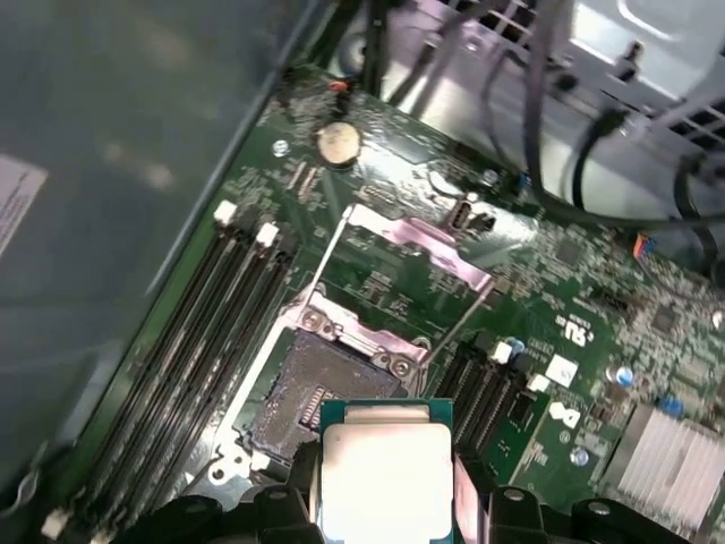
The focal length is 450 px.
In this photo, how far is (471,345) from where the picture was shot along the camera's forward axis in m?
0.198

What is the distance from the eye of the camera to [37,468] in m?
0.184

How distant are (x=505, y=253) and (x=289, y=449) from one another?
0.450 ft

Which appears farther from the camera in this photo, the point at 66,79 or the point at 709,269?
the point at 709,269

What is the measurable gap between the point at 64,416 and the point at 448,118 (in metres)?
0.226

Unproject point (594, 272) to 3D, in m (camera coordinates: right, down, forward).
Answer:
(0.115, -0.002, 0.219)

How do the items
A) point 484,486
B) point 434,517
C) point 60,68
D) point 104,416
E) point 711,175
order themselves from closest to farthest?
point 60,68, point 484,486, point 434,517, point 104,416, point 711,175

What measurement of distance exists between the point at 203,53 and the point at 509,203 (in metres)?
0.149

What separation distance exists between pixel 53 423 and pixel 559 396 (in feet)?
0.732

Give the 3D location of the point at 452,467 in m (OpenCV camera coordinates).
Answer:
(0.030, 0.063, 0.147)

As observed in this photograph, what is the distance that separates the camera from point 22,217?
104 mm

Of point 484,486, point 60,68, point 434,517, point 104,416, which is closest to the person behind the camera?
point 60,68

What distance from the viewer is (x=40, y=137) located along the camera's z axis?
9.7 cm

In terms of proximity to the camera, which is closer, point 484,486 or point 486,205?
point 484,486

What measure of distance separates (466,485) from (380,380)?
8.2cm

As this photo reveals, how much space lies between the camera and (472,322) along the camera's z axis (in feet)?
0.704

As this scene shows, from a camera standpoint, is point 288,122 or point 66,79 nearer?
point 66,79

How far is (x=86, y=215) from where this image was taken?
128 mm

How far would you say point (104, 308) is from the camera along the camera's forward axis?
168 mm

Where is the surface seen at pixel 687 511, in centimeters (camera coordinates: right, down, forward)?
(15.3, 11.0, 20.8)

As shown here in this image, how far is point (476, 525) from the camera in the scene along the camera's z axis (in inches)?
4.50

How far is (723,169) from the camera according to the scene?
0.237 metres

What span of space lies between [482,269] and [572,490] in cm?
11.5
